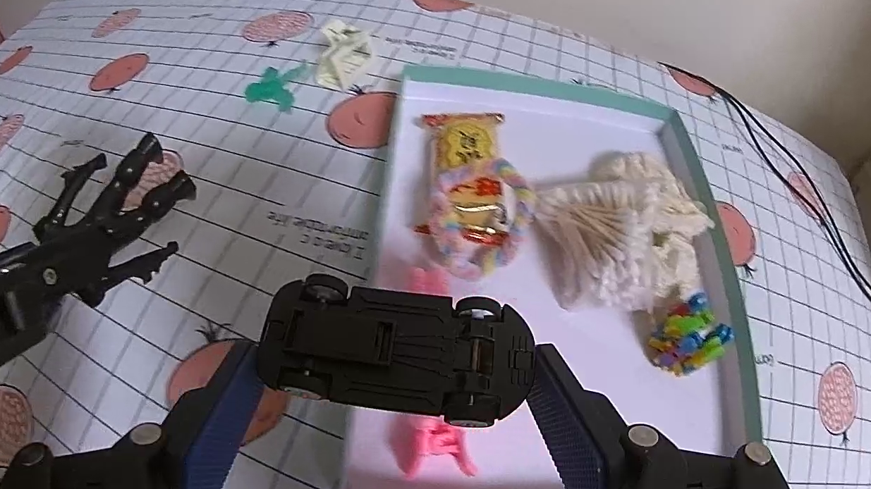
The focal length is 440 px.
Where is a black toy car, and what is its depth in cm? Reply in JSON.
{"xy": [364, 346], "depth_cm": 10.8}
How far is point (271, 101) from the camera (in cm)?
32.7
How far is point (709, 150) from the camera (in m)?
0.308
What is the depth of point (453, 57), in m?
0.360
